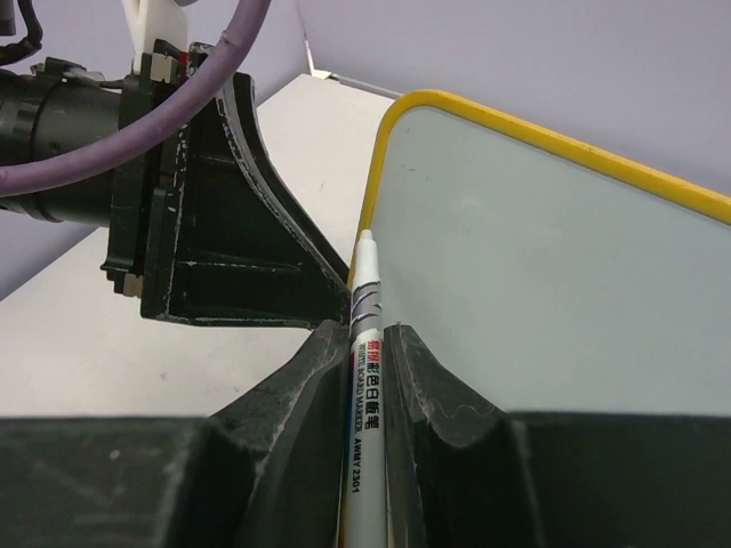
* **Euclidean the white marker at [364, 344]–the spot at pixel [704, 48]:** 19 in
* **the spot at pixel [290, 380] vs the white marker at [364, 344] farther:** The white marker at [364, 344]
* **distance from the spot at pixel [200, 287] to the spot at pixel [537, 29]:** 19 in
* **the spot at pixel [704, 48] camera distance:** 17 in
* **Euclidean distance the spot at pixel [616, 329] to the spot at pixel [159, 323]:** 17 in
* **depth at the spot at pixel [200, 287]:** 8 in
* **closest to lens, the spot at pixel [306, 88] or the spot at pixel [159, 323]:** The spot at pixel [159, 323]
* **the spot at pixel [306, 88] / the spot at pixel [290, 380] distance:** 28 in
